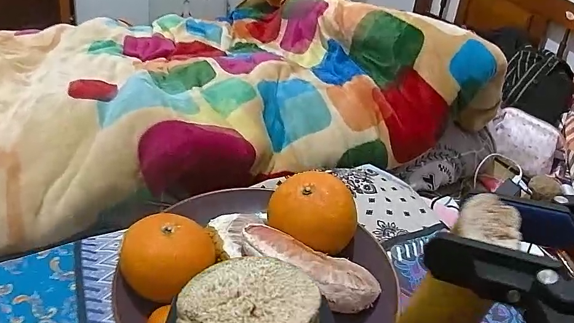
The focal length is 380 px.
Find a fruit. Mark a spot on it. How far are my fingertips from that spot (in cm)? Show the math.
Where the fingertips would meet: at (251, 309), depth: about 13.1 cm
Fruit: at (313, 207), depth: about 25.4 cm
Forward = object depth - fingertip depth = 25.4 - 13.1 = 12.3 cm
Right of the fingertips: about 4.2 cm
Down from the fingertips: about -3.8 cm
Straight-line distance = sqrt(forward^2 + right^2 + down^2) = sqrt(12.3^2 + 4.2^2 + (-3.8)^2) = 13.5 cm
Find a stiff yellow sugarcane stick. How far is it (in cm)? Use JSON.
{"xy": [440, 318], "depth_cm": 13.2}
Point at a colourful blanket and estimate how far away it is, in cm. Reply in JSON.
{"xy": [12, 140], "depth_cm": 43.0}
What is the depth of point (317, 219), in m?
0.25
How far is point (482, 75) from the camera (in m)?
0.55
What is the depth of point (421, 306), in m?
0.14
